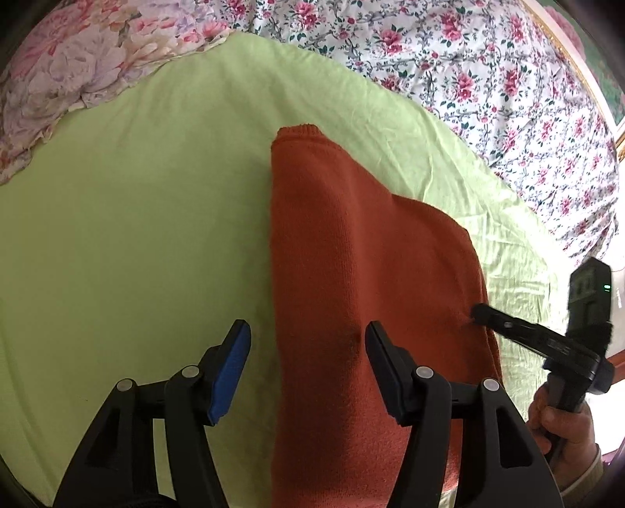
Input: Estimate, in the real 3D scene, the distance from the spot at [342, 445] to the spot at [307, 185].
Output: roughly 159 mm
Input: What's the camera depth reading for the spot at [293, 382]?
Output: Maybe 118 mm.
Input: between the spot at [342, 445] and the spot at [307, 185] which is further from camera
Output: The spot at [307, 185].
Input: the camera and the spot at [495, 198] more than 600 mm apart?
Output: No
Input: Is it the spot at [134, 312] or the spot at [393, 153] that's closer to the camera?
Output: It's the spot at [134, 312].
